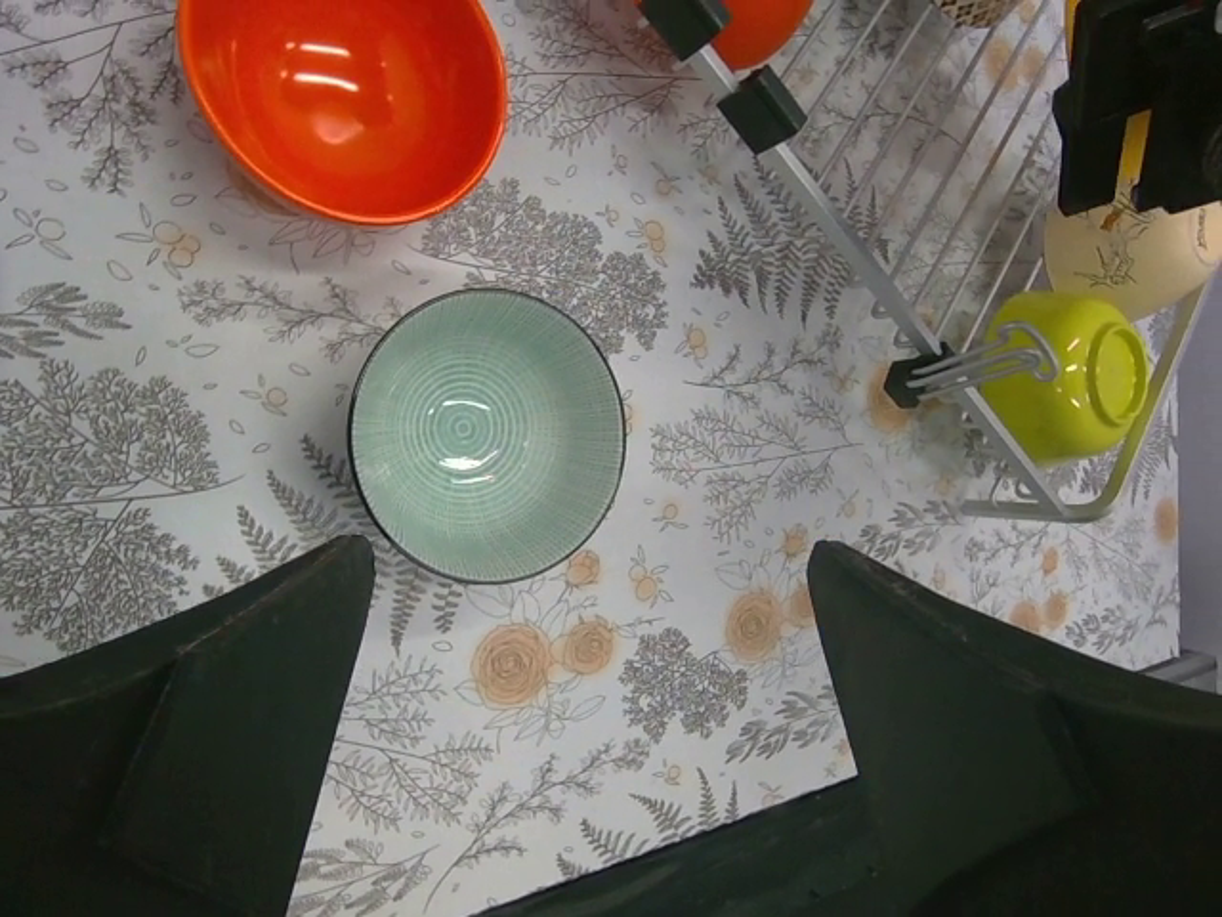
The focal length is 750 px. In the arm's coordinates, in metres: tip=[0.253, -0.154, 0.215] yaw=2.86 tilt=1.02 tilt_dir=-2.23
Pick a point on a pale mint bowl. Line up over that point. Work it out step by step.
Pale mint bowl: pixel (485, 434)
Where the gripper would land: (395, 527)
Offset right in the picture ≈ 0.050 m
Offset up in the picture ≈ 0.038 m
Picture right, in the arm's axes = (cos(yaw), sin(yaw)) = (cos(2.86), sin(2.86)) = (-0.961, 0.278)
Picture up, in the arm's axes = (-sin(yaw), cos(yaw)) = (-0.278, -0.961)
Move = offset right · picture right + offset up · picture up = 0.050 · (-0.961, 0.278) + 0.038 · (-0.278, -0.961) = (-0.059, -0.023) m
New position = tip + move = (0.253, -0.154) + (-0.059, -0.023) = (0.194, -0.177) m
Distance to move = √((-0.059)² + (-0.023)²) = 0.063 m
Lined up before the move (within 0.02 m)? 0.063 ≥ 0.02, so no
